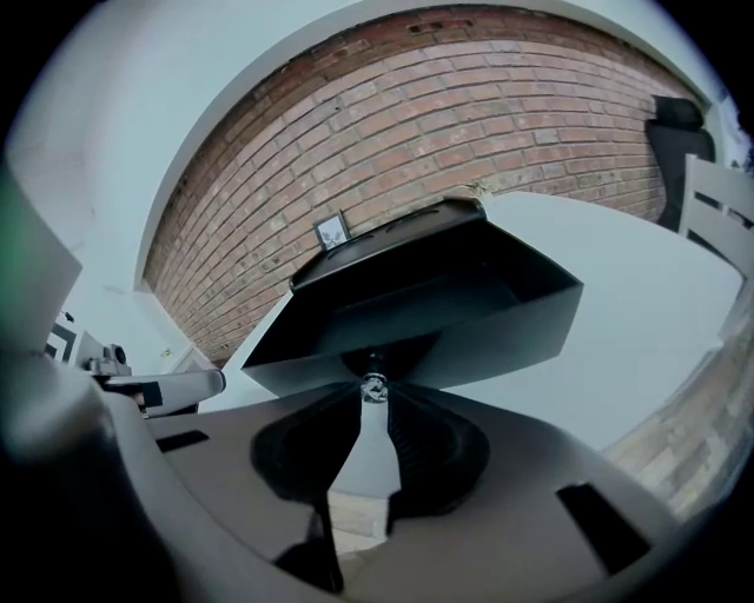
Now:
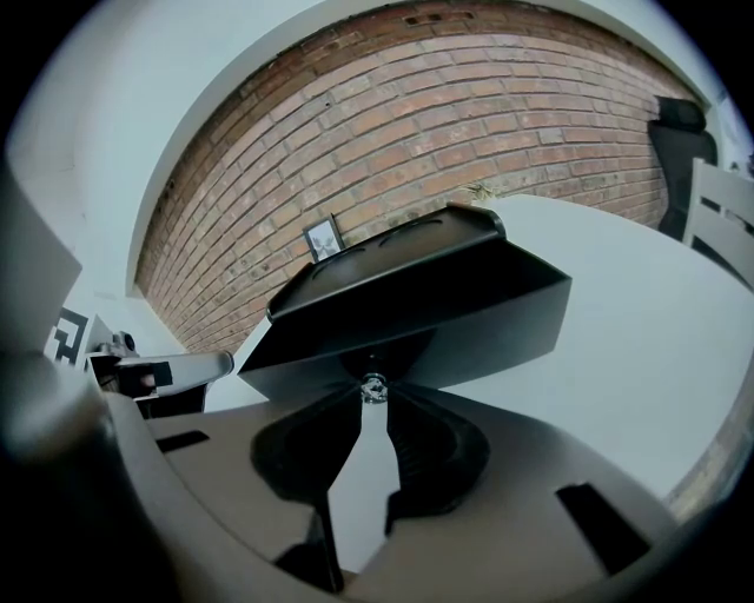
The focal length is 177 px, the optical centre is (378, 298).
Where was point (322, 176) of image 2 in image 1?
[331, 174]
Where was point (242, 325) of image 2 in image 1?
[250, 317]
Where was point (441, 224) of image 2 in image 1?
[438, 213]
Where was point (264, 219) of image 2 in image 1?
[276, 214]
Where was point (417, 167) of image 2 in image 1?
[420, 167]
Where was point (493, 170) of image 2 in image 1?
[490, 169]
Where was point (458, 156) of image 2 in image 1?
[458, 156]
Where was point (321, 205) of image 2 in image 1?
[330, 202]
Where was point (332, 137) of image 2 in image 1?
[341, 138]
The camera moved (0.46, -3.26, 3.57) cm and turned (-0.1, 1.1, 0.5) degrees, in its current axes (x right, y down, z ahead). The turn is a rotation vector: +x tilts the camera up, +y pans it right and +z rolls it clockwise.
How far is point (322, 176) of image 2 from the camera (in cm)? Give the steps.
Match in image 1: (331, 174)
Lens distortion: too large to triangulate
Depth by eye ≈ 44.0 cm
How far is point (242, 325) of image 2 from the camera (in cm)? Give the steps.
Match in image 1: (250, 317)
Lens distortion: too large to triangulate
Depth by eye ≈ 79.9 cm
